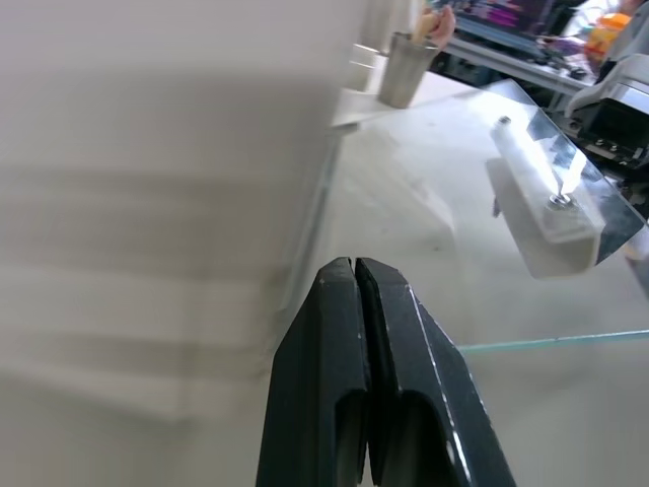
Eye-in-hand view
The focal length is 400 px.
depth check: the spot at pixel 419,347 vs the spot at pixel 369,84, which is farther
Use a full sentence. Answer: Between the spot at pixel 419,347 and the spot at pixel 369,84, the one lying at greater depth is the spot at pixel 369,84.
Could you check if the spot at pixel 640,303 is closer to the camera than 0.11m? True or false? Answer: false
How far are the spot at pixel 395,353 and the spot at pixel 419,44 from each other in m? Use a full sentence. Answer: In the real scene, the spot at pixel 395,353 and the spot at pixel 419,44 are separated by 0.477m, point to point.
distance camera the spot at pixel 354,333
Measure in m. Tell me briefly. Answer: The spot at pixel 354,333 is at a depth of 0.066m.
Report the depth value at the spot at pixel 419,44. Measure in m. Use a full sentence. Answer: The spot at pixel 419,44 has a depth from the camera of 0.457m.
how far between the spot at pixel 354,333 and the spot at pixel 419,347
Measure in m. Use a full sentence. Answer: The spot at pixel 354,333 and the spot at pixel 419,347 sit about 0.011m from each other.
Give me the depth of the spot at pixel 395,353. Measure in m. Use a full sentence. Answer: Relative to the camera, the spot at pixel 395,353 sits at a depth of 0.062m.
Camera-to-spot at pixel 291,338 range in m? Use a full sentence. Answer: In camera coordinates, the spot at pixel 291,338 has a depth of 0.071m.
